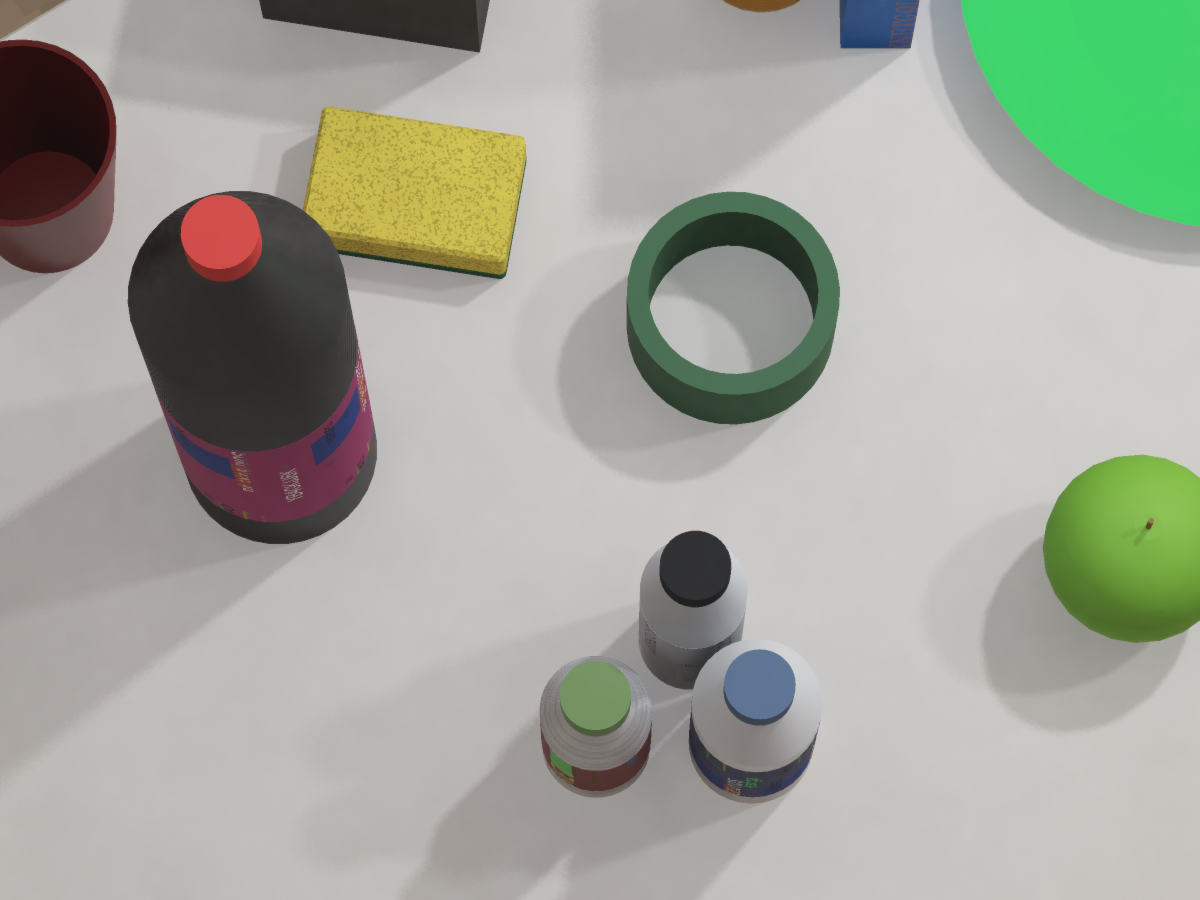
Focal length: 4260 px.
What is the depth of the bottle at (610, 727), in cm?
184.2
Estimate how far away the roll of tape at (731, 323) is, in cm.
191.8
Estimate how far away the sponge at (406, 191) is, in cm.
194.7
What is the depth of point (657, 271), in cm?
193.3
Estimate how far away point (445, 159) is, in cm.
194.3
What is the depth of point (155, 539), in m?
1.924
